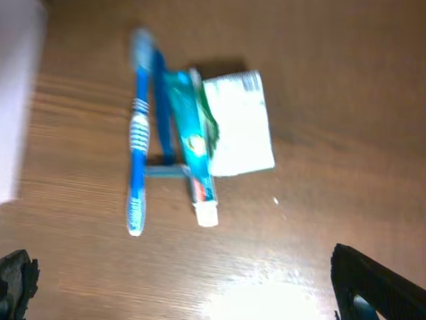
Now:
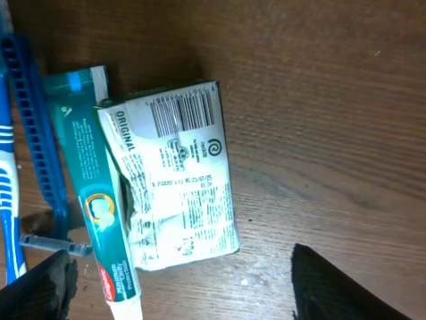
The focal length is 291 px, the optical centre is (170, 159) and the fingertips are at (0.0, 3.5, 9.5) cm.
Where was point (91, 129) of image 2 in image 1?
[191, 101]
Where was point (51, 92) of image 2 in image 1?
[170, 82]
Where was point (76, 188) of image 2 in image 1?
[182, 132]
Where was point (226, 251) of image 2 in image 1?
[267, 166]
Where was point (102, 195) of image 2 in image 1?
[196, 135]
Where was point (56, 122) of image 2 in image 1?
[173, 98]
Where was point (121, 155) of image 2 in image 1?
[213, 106]
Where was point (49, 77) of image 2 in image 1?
[168, 75]
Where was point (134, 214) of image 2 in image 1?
[218, 139]
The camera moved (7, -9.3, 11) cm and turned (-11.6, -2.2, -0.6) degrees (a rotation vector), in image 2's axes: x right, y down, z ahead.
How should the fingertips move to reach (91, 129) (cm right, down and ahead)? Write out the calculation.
In image 1: (191, 101)
Lens distortion: small
With the camera's turn undone = (191, 101) rotated by (11.6, 2.2, 0.6) degrees = (205, 36)
Parallax in x = 205 - 91 = 114 px
Pixels from centre = 205 - 170 = 35 px
Depth = (focal length * move right - pixels from centre * move ahead) / parallax = (291 * 7 - 35 * 11) / 114 = (2037 - 385) / 114 = 1652 / 114 = 14.5 cm
Right of the camera = (x - centre x) * depth / focal length = (91 - 170) * 14.5 / 291 = -3.9 cm
Down from the camera = (y - centre y) * depth / focal length = (129 - 159) * 14.5 / 291 = -1.5 cm
From the fingertips = (right, down, depth) - fingertips = (-3.9, -1.5, 14.5) - (0.0, 3.5, 9.5) = (-3.9, -5.0, 5.0) cm
Between the fingers? no
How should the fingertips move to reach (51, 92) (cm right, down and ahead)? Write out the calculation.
In image 1: (170, 82)
Lens distortion: small
With the camera's turn undone = (170, 82) rotated by (11.6, 2.2, 0.6) degrees = (183, 14)
Parallax in x = 183 - 51 = 132 px
Pixels from centre = 183 - 170 = 13 px
Depth = (focal length * move right - pixels from centre * move ahead) / parallax = (291 * 7 - 13 * 11) / 132 = (2037 - 143) / 132 = 1894 / 132 = 14.3 cm
Right of the camera = (x - centre x) * depth / focal length = (51 - 170) * 14.3 / 291 = -5.8 cm
Down from the camera = (y - centre y) * depth / focal length = (92 - 159) * 14.3 / 291 = -3.3 cm
From the fingertips = (right, down, depth) - fingertips = (-5.8, -3.3, 14.3) - (0.0, 3.5, 9.5) = (-5.8, -6.8, 4.8) cm
Between the fingers? no
